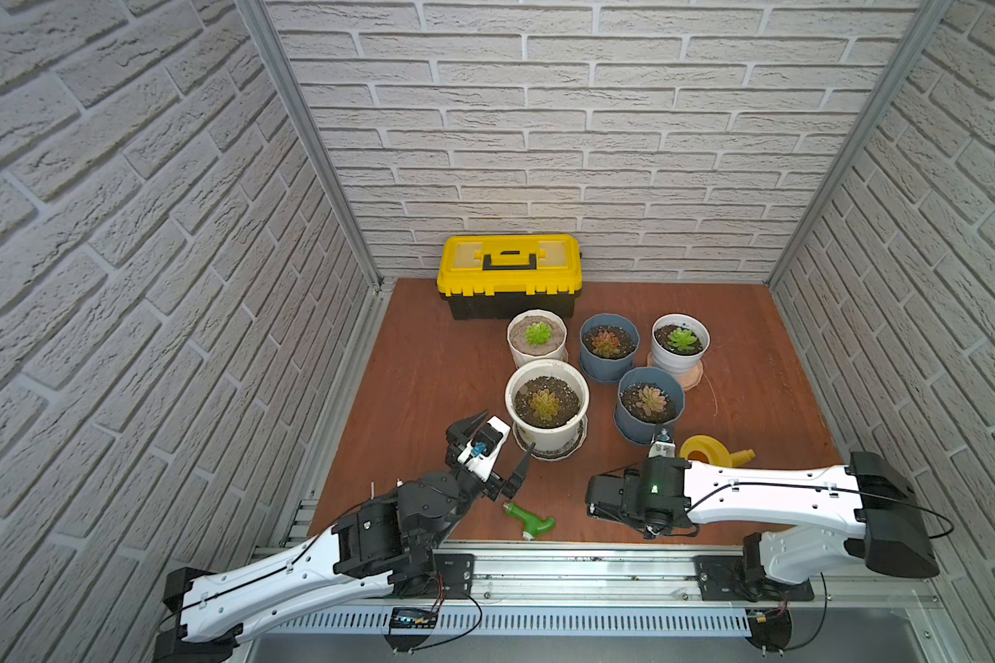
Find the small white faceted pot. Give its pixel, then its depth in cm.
(532, 335), 94.9 cm
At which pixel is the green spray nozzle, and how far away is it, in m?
(533, 526), 0.797 m
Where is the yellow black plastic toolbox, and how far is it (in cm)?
(496, 282), 101.8 cm
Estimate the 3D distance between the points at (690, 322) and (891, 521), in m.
0.625
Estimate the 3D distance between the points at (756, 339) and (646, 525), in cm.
75.5
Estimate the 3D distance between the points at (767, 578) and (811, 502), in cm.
26.9
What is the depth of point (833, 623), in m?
0.716
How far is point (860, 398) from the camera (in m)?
0.920
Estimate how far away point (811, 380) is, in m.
1.088
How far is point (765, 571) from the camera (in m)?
0.627
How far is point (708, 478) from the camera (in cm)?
51.4
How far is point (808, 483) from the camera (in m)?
0.460
